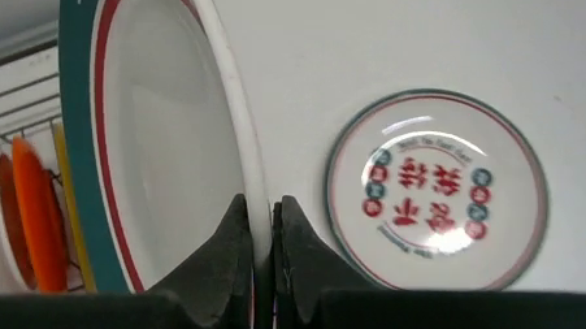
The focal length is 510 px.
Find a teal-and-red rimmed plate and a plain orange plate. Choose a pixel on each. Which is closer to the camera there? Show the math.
Teal-and-red rimmed plate: pixel (437, 191), depth: about 46.4 cm
Plain orange plate: pixel (42, 215), depth: about 36.1 cm
Depths: 36.1 < 46.4
Closer to the camera: plain orange plate
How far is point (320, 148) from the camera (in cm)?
49.6
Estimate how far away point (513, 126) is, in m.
0.48
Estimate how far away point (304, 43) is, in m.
0.53
